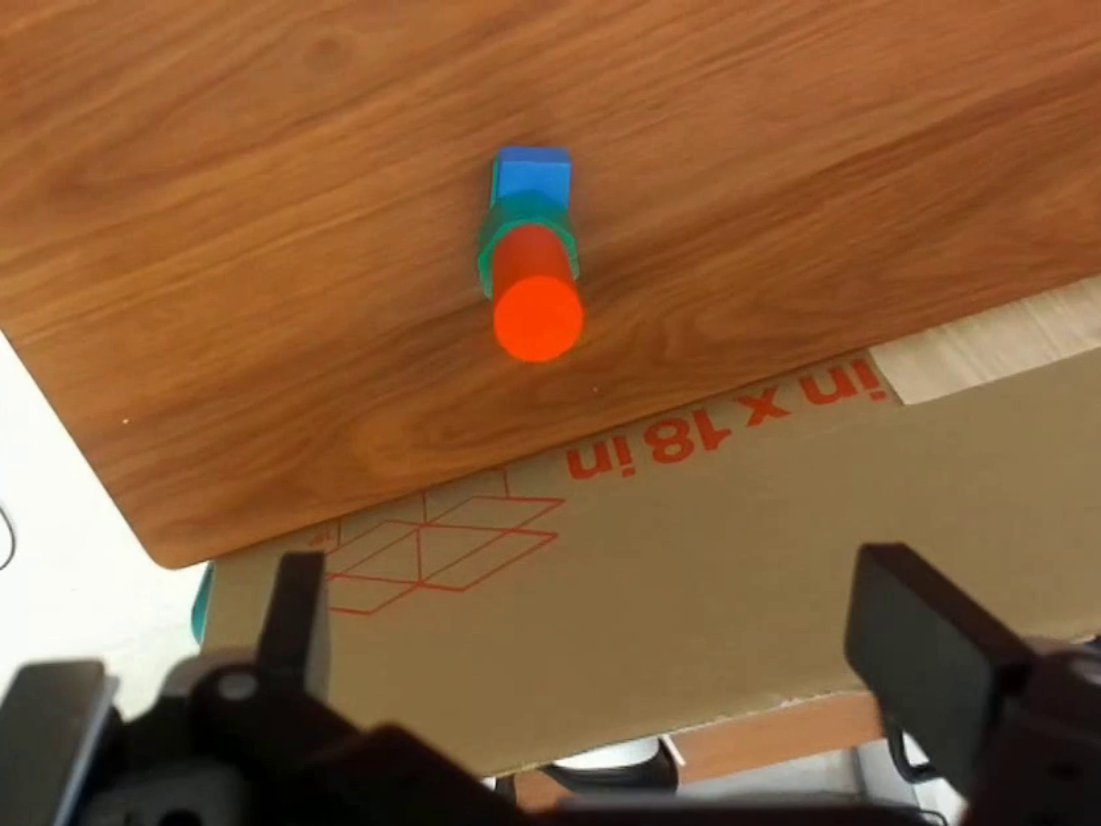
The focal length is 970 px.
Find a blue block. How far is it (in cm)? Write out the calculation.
Position in the image: (532, 169)
Edge pixels: (492, 173), (569, 179)
Apparent size = √((569 − 492)² + (179 − 173)²) = 77 px
Actual size ≈ 3.2 cm
Depth = focal length × actual size ÷ apparent size = 970 × 3.2 ÷ 77 = 40.3 cm
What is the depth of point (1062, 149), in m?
0.421
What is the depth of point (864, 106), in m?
0.416
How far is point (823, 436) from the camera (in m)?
0.460
